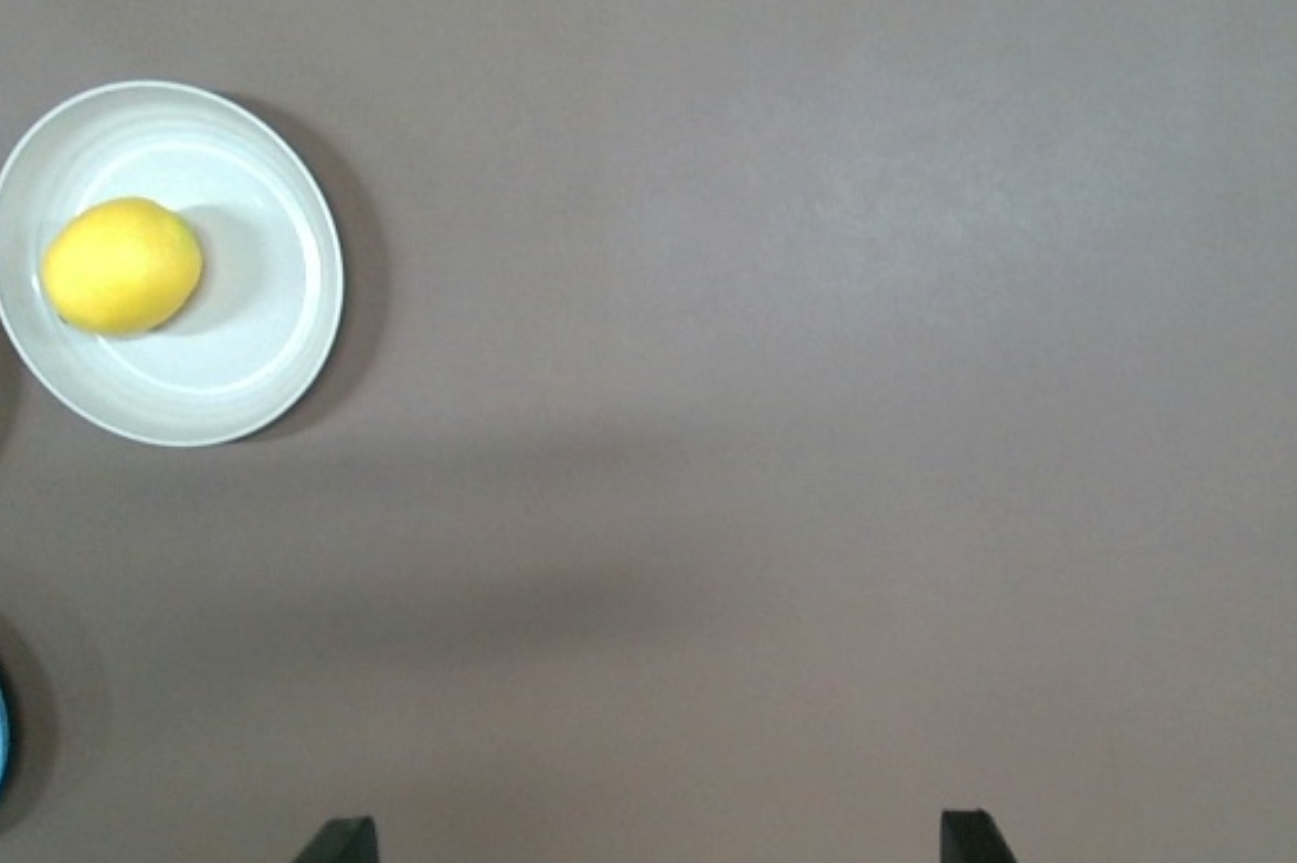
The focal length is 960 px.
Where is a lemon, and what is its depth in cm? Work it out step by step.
Position in the image: (119, 267)
Edge pixels: (68, 322), (174, 216)
Size in pixels = √((174 − 68)² + (322 − 216)²) = 150 px
True size ≈ 7.7 cm
Depth = focal length × true size ÷ size in pixels = 960 × 7.7 ÷ 150 = 49.3 cm
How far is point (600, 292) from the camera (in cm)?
54.8
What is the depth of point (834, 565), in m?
0.573
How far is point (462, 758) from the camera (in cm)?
59.8
